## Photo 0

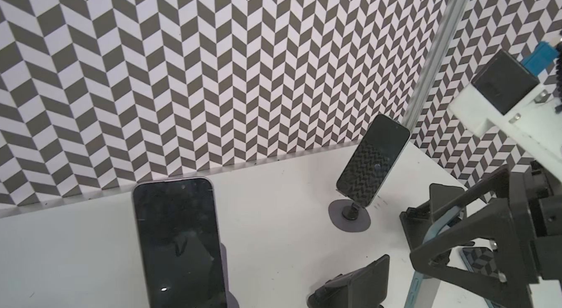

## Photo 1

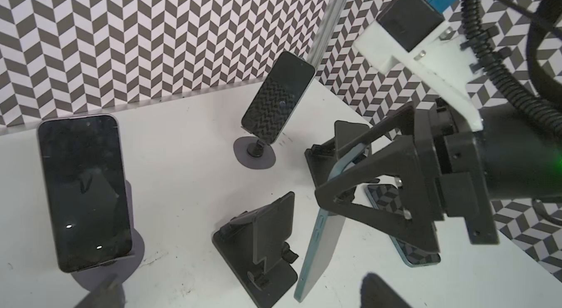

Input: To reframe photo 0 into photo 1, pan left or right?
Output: Right
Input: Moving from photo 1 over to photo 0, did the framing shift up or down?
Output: Up
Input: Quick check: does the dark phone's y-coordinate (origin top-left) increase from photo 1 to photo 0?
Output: Yes
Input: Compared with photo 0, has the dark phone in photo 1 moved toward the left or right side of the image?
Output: Left
